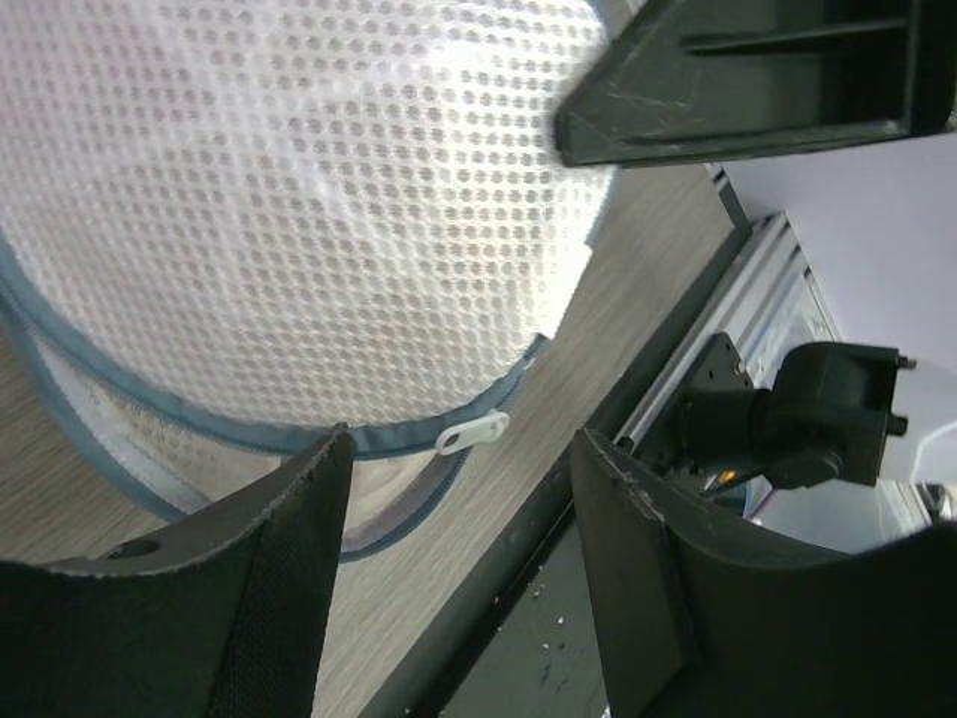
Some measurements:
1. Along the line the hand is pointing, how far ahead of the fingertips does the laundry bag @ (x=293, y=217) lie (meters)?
Looks like 0.015 meters.
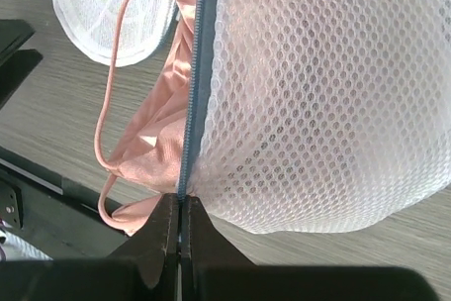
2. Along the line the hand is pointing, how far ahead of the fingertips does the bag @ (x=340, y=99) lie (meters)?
Looks like 0.025 meters.
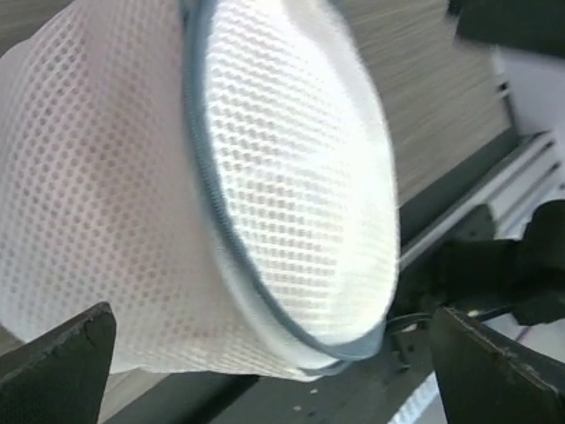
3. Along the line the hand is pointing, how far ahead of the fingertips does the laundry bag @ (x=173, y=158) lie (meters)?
Looks like 0.049 meters.
